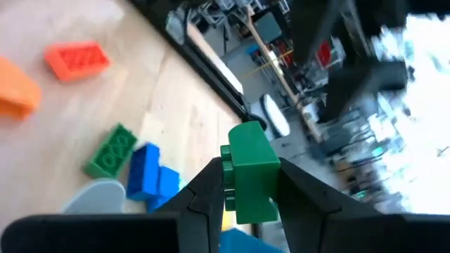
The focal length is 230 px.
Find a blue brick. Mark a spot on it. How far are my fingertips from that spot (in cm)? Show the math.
Where the fingertips would meet: at (248, 166), depth ≈ 10.9 cm
Blue brick: at (143, 189), depth ≈ 25.4 cm
Ahead = object depth - fingertip depth = 25.4 - 10.9 = 14.5 cm
Right of the fingertips ≈ -10.4 cm
Down from the fingertips ≈ 5.1 cm
Total distance = √(ahead² + right² + down²) = √(14.5² + (-10.4)² + 5.1²) = 18.6 cm
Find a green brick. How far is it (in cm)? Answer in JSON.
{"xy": [105, 164], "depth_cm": 23.8}
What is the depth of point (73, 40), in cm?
29.1
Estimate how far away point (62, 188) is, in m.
0.214
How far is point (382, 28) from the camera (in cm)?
19.4
